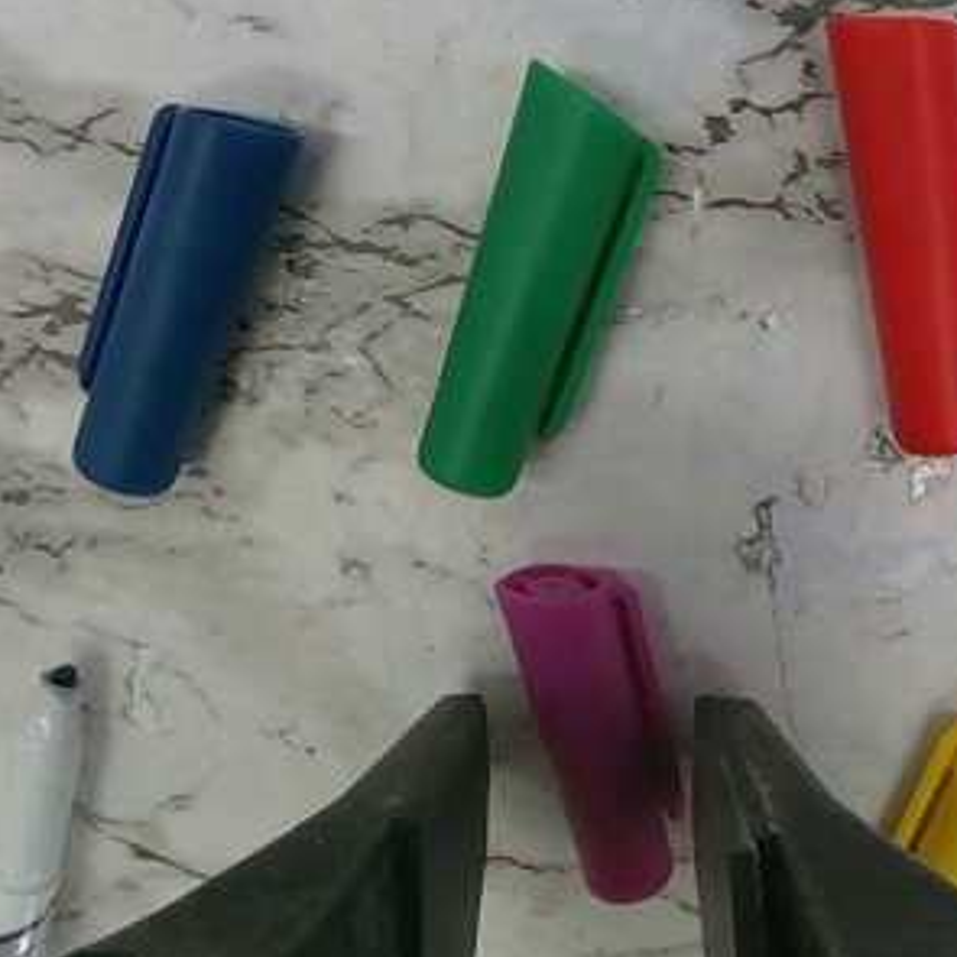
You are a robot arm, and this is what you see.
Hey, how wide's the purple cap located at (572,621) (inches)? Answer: That'd be about 0.6 in.
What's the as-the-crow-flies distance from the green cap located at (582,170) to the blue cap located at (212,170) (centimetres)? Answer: About 3.5 cm, straight-line.
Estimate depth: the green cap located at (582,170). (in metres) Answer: Somewhere near 0.117 m.
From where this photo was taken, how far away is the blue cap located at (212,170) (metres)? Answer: Looks like 0.119 m.
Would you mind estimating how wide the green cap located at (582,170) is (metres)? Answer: That'd be about 0.014 m.
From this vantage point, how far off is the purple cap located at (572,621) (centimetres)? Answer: 13.5 cm.
